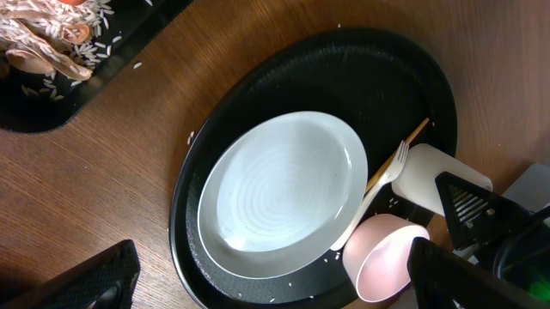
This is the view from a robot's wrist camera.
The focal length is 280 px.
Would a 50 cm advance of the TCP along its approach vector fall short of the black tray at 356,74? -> nope
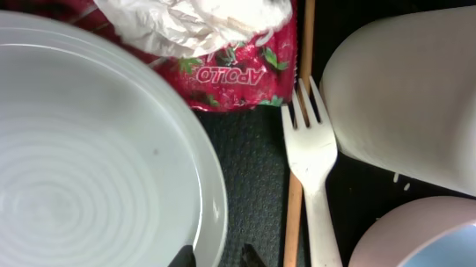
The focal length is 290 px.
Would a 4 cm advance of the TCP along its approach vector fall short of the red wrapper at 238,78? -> yep
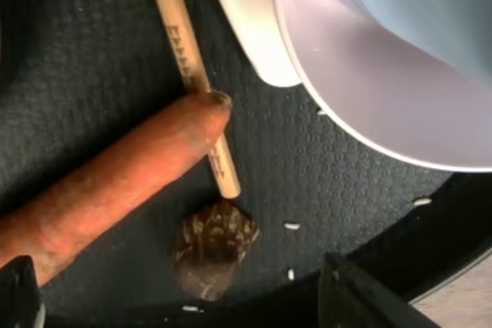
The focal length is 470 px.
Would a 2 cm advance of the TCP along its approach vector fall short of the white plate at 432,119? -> yep
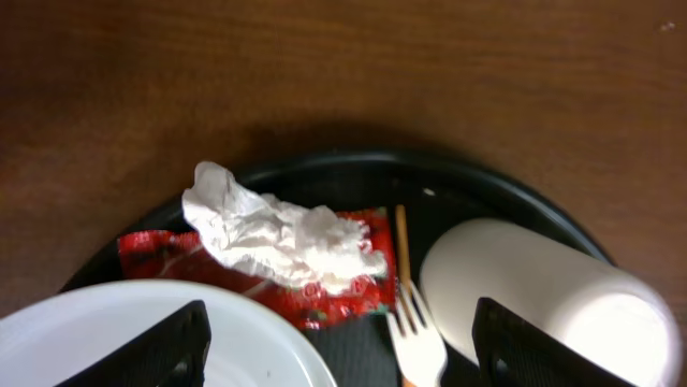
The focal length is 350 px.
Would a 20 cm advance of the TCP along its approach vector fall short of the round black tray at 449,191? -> nope
